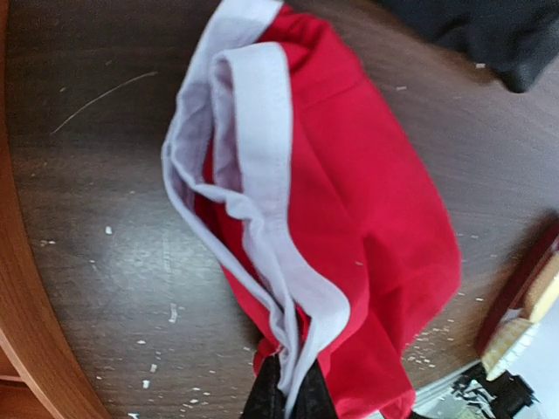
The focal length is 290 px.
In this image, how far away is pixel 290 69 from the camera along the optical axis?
0.111 meters

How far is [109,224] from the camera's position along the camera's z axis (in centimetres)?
12.5

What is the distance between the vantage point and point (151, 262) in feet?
0.463

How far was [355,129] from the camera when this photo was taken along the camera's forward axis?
0.438ft

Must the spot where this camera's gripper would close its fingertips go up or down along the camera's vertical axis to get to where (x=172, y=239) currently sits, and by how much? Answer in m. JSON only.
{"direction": "up", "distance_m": 0.041}

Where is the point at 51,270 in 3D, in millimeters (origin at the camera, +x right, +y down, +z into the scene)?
(-128, 28, 121)

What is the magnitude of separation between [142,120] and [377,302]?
6.49 inches

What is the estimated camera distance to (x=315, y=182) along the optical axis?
124 mm

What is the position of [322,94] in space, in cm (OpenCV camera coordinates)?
(1.5, -5.4, 12.2)

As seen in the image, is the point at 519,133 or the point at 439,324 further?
the point at 439,324

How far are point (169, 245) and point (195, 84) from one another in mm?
80

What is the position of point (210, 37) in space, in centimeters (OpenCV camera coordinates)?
(-3.1, -7.2, 10.0)

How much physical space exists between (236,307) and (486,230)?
0.773ft

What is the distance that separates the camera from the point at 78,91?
9.5 centimetres

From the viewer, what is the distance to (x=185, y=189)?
0.114m

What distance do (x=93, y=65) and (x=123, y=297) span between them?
0.394 ft

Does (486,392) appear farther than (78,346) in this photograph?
Yes

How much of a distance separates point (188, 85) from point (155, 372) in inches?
7.34

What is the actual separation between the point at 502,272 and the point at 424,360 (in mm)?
150

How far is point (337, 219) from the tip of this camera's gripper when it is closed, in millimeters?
63

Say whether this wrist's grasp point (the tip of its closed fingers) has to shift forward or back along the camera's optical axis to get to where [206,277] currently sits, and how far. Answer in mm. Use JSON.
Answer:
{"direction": "forward", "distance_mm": 63}

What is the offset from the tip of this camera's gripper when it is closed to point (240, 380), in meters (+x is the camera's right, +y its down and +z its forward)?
(-0.039, 0.077, 0.115)

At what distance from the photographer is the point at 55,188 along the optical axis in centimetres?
10.8

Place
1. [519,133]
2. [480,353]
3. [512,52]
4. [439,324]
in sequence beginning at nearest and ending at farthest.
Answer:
[512,52], [519,133], [439,324], [480,353]

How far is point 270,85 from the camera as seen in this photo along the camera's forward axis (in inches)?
3.90

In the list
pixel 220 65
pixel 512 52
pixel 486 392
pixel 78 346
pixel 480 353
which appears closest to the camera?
pixel 220 65
